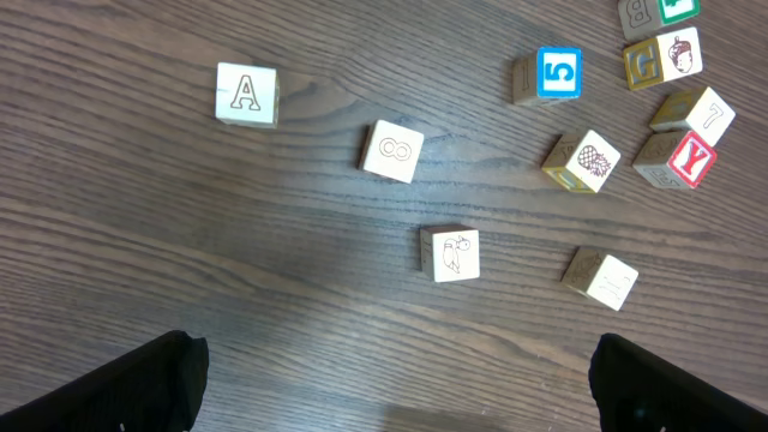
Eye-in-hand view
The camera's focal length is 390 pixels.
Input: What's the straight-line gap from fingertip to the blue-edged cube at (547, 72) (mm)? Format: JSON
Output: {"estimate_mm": 213}
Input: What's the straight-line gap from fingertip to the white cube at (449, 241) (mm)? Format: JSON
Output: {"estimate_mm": 149}
